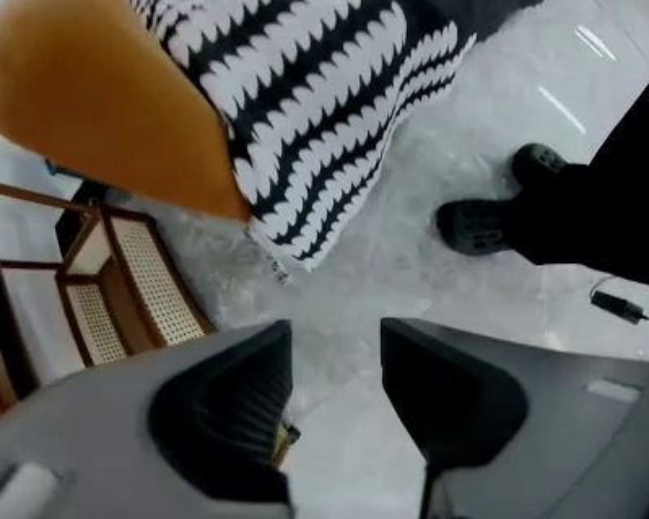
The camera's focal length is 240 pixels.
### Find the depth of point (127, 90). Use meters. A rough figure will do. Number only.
0.10

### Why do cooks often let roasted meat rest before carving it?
Resting helps the meat hold on to more of its juices when it is cut.

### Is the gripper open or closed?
The gripper is open, with a clear gap between its two black fingertips.

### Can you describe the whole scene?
A gripper with black fingertips is held above a glossy, pale grey floor. A black and white patterned fabric hangs at the top beside a smooth orange-brown surface, and a wooden piece with woven panels is on the left. On the right, someone in dark trousers and dark clog-style shoes is standing on the floor.

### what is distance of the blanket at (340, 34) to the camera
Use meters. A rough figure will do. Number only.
0.18

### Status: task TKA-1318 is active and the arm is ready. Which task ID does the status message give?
TKA-1318

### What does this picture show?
It shows a gripper pointing down at a shiny grey floor, with a black and white patterned fabric, an orange-brown surface, a woven-panel wooden item and a person's feet nearby.

